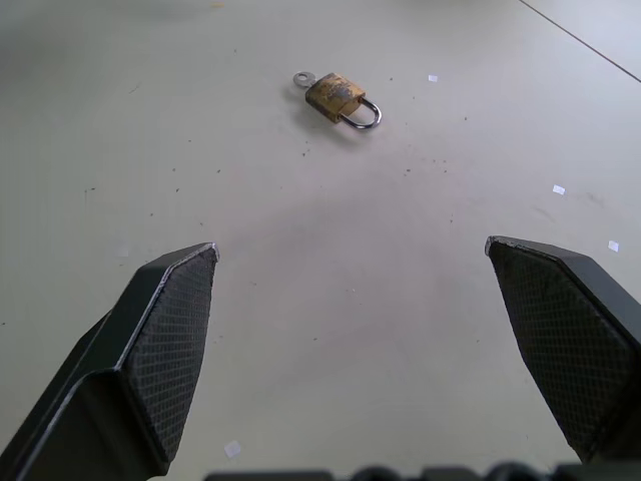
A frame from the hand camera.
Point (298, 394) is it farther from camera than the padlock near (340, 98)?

no

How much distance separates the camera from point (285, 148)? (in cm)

That's 19.8 cm.

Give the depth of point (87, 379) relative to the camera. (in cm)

Point (87, 379) sits about 5.6 cm away.

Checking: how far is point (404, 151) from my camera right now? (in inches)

7.8 in.

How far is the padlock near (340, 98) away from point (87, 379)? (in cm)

It comes to 18.7 cm.

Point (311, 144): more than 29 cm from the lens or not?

no

